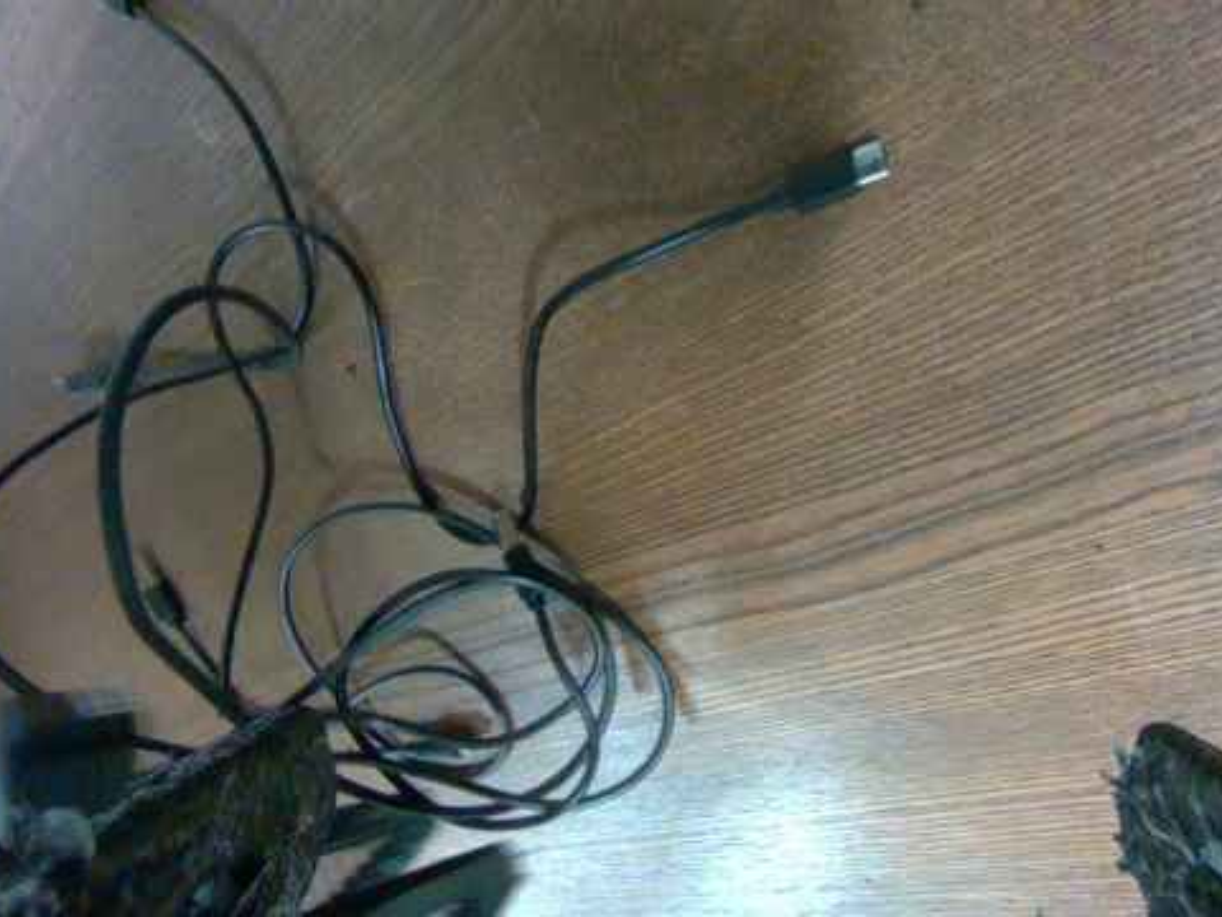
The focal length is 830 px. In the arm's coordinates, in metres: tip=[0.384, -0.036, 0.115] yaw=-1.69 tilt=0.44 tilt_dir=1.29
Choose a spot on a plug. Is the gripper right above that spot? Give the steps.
Plug: pixel (826, 182)
Spot straight below the gripper: (955, 437)
Offset right in the picture ≈ -0.034 m
Offset up in the picture ≈ 0.058 m
Picture right, in the arm's axes = (cos(yaw), sin(yaw)) = (cos(-1.69), sin(-1.69)) = (-0.119, -0.993)
Picture up, in the arm's axes = (-sin(yaw), cos(yaw)) = (0.993, -0.119)
Move = offset right × picture right + offset up × picture up = -0.034 × (-0.119, -0.993) + 0.058 × (0.993, -0.119) = (0.062, 0.027) m
New position = tip + move = (0.384, -0.036) + (0.062, 0.027) = (0.446, -0.009) m
Length of the move = √(0.062² + 0.027²) = 0.068 m
Lined up (within 0.02 m)? 0.068 ≥ 0.02, so no
